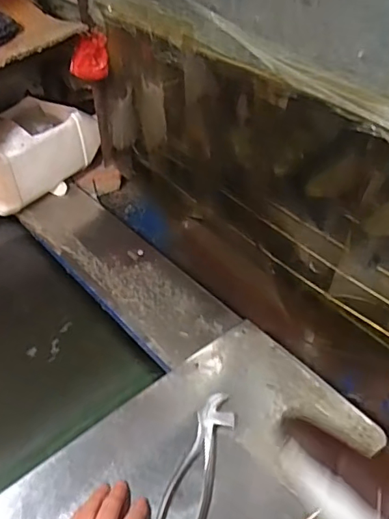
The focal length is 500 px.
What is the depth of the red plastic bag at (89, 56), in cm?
82.2
